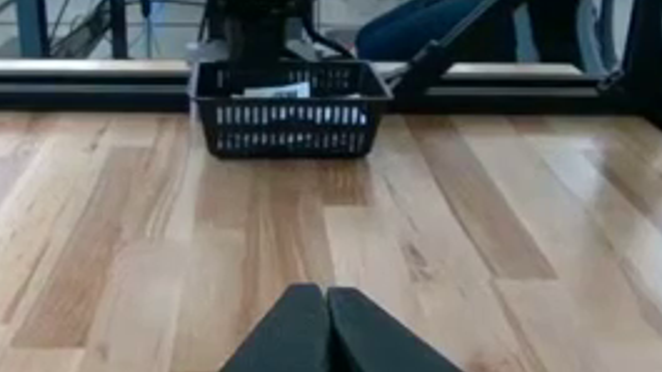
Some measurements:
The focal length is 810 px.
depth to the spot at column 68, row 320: 432 millimetres
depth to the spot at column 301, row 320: 94 millimetres
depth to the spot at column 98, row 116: 763 millimetres
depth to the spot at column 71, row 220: 546 millimetres
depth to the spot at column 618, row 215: 600 millimetres
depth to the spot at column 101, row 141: 703 millimetres
